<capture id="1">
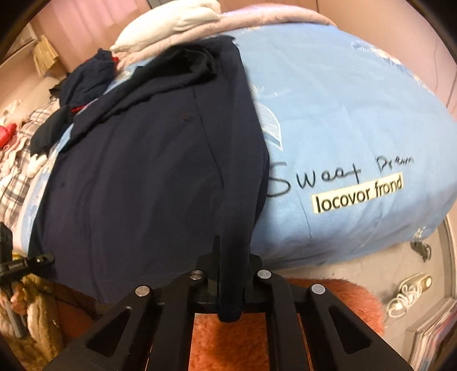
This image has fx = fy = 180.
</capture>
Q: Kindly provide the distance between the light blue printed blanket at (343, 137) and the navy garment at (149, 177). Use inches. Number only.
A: 7.4
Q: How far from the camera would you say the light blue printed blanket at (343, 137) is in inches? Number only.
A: 5.1
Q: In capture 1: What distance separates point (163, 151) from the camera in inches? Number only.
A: 6.8
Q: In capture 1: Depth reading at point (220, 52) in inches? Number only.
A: 8.4
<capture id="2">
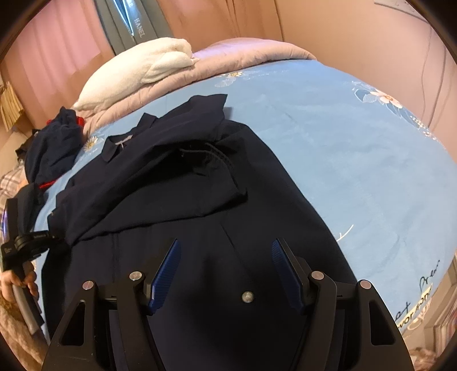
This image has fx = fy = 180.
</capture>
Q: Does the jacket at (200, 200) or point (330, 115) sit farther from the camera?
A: point (330, 115)
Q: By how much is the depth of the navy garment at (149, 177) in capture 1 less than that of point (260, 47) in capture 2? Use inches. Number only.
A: 14.1
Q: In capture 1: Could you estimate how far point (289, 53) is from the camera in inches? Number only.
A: 9.4
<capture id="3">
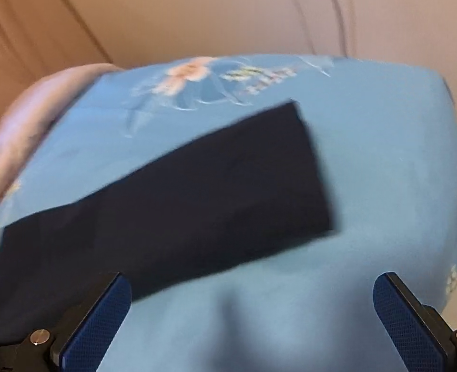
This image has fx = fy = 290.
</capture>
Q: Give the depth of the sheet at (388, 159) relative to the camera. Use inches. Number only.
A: 7.1
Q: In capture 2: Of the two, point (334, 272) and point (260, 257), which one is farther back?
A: point (260, 257)
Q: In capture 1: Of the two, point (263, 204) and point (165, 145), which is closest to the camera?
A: point (263, 204)
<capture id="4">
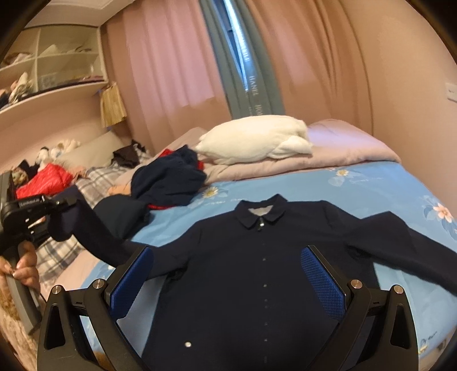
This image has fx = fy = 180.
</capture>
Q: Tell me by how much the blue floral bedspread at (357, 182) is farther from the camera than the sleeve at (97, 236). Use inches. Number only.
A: 11.8
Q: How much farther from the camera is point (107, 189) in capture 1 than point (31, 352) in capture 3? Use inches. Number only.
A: 4.4
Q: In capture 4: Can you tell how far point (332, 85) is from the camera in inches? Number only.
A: 40.5
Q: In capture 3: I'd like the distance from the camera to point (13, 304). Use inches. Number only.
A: 9.3
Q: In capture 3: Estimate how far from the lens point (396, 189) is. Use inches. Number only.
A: 6.5
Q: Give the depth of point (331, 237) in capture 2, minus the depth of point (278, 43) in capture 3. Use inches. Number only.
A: -24.1
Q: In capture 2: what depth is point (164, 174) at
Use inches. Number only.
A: 8.8
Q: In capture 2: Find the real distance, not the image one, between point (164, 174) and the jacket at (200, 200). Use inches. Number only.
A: 2.6
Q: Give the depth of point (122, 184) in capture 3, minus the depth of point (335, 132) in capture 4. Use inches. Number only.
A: -23.1
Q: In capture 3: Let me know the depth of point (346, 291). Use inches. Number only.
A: 5.7
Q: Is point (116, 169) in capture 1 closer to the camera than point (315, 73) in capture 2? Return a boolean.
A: true
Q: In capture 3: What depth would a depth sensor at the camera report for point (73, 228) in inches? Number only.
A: 10.7
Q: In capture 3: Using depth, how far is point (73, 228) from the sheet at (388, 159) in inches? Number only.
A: 11.4
